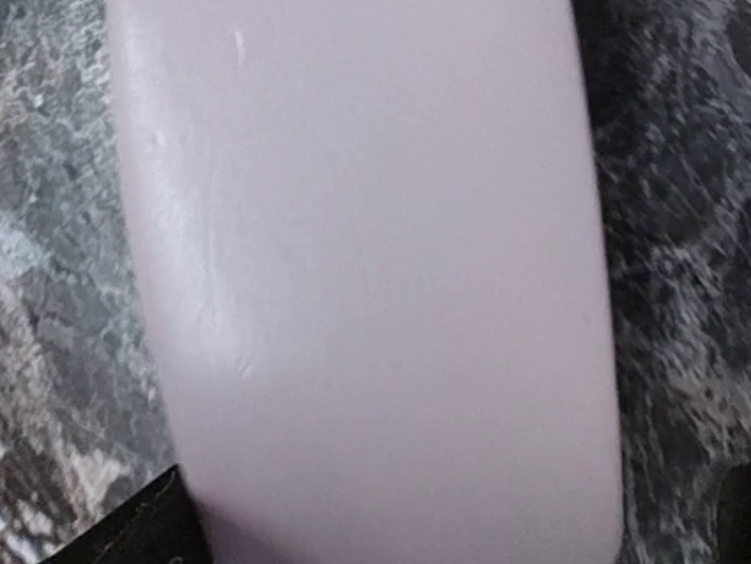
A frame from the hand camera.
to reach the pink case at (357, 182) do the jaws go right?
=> No
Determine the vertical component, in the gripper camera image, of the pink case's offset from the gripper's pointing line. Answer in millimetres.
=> Offset is 56 mm up.
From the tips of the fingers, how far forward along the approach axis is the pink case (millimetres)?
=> It's 9 mm.
